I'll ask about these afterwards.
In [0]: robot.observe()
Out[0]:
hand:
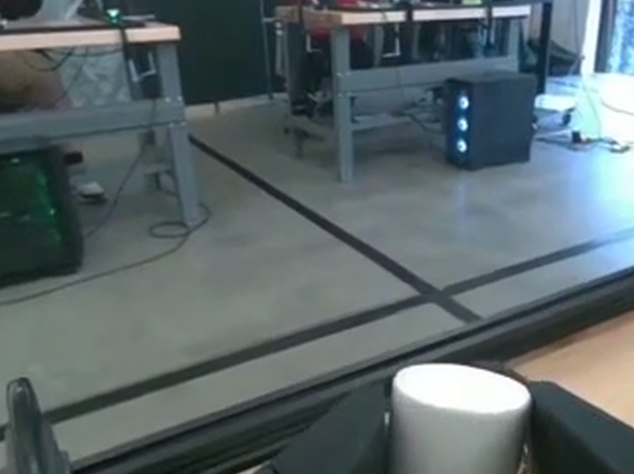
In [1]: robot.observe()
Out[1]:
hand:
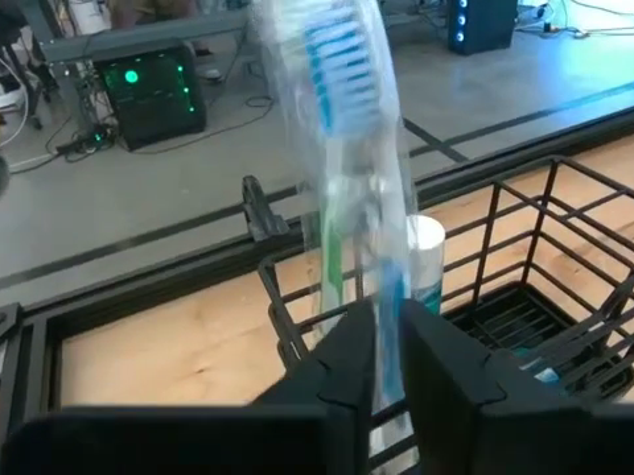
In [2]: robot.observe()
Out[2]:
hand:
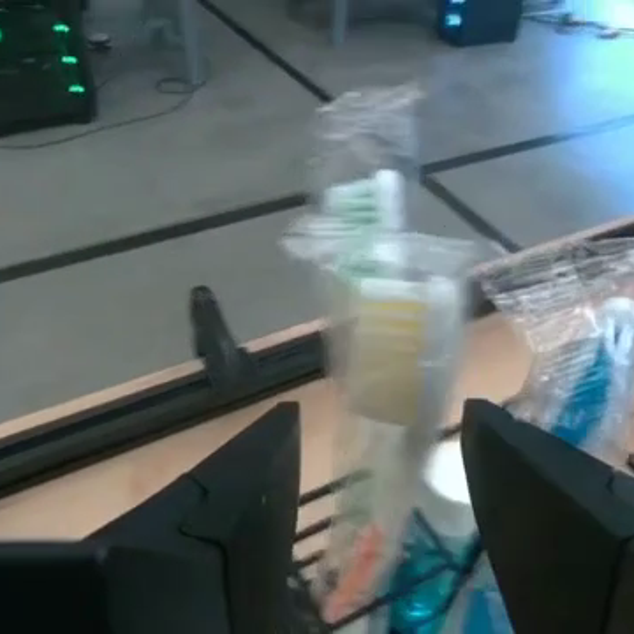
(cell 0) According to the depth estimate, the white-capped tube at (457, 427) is 9.4 centimeters from the camera.
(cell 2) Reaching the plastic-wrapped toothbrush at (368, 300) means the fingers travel 0.4 centimeters to the left, 2.4 centimeters up and 0.0 centimeters back.
